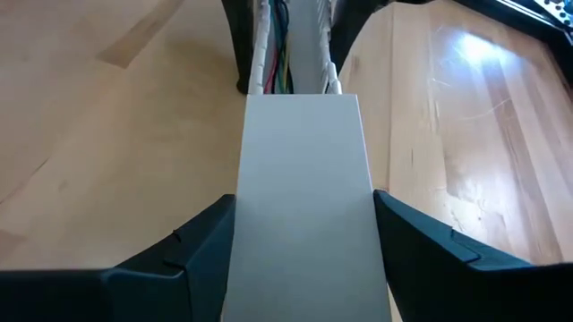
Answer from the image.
Check the wrist cam and decide if the hand goes up or down to aim at the flat white cover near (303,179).
Up

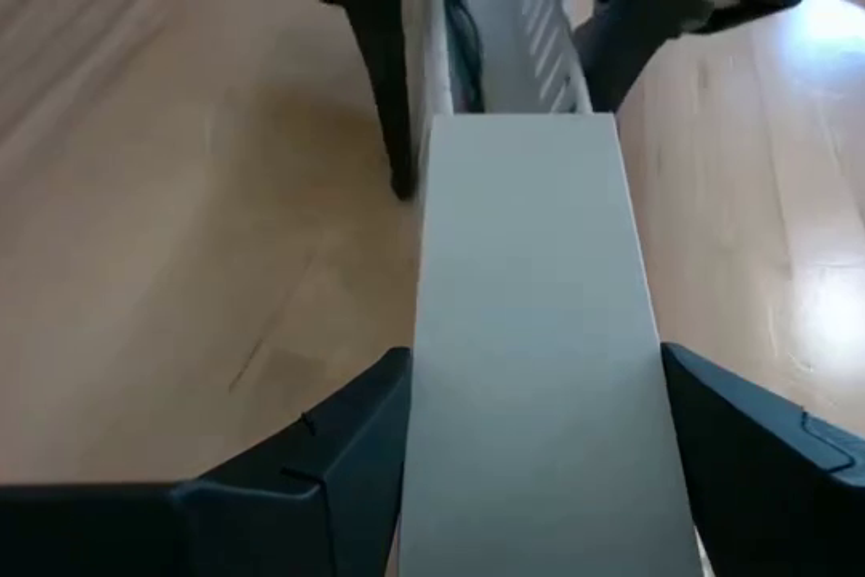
Check the wrist cam and decide if the hand goes up or down to aim at the flat white cover strip near (531,321).
Up

